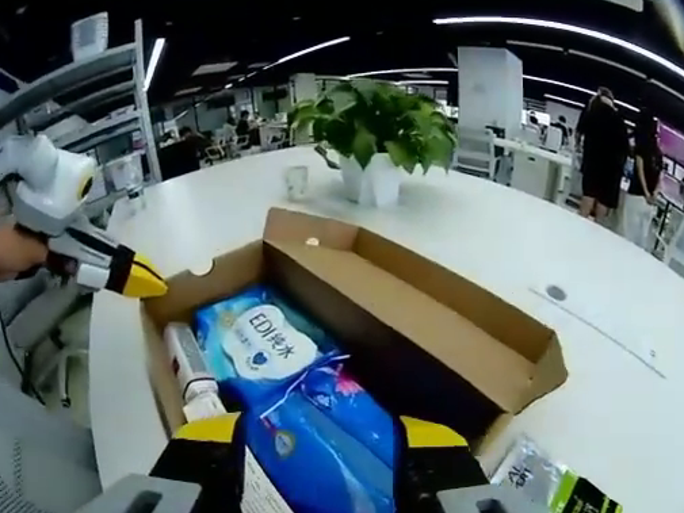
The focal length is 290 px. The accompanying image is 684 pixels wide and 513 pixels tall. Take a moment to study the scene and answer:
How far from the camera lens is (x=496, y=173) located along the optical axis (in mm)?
2857

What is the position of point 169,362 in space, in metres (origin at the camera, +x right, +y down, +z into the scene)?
(-0.161, 0.097, 0.220)

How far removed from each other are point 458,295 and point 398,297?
0.078m

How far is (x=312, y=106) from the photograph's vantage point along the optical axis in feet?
1.905

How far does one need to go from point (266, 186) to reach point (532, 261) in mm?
790

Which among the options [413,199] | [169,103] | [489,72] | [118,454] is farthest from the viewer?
[169,103]

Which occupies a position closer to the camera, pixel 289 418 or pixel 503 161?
pixel 289 418

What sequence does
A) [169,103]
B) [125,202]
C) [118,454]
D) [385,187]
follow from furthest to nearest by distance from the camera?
[169,103] → [125,202] → [385,187] → [118,454]

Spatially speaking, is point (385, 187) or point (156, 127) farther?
point (156, 127)

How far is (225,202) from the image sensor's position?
2.561 ft

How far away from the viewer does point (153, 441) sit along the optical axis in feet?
0.579

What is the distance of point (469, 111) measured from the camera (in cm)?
445.5

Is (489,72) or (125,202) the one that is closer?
(125,202)

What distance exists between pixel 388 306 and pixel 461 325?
0.303ft

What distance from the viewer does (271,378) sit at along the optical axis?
0.217m

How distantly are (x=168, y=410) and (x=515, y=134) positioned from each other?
574.1 centimetres

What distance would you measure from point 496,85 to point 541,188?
2913mm

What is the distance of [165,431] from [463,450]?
25.2cm

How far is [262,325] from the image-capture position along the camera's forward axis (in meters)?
0.276

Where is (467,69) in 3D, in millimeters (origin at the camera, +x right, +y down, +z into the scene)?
(2378, -3500, 4105)

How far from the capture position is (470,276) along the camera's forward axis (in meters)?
0.401

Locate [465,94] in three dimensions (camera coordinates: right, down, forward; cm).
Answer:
(232.4, -305.6, 435.8)

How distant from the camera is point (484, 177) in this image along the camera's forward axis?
2.780 m
